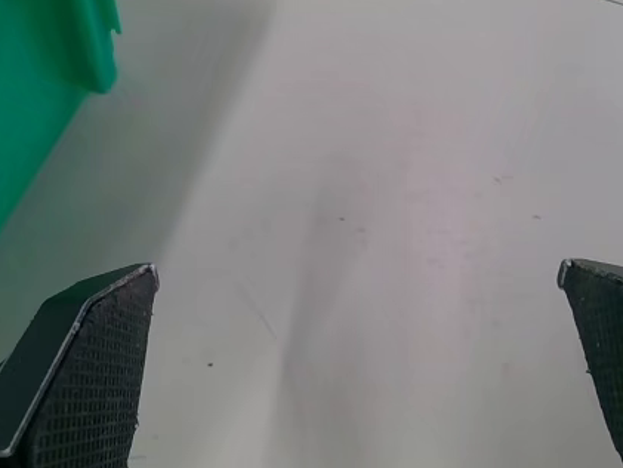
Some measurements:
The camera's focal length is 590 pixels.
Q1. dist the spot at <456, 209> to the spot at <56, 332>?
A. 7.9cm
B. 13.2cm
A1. B

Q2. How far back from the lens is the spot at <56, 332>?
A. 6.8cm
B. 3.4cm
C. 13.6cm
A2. A

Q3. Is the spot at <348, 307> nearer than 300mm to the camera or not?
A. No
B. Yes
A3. B

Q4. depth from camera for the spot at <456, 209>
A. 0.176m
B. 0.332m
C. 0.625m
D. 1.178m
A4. A

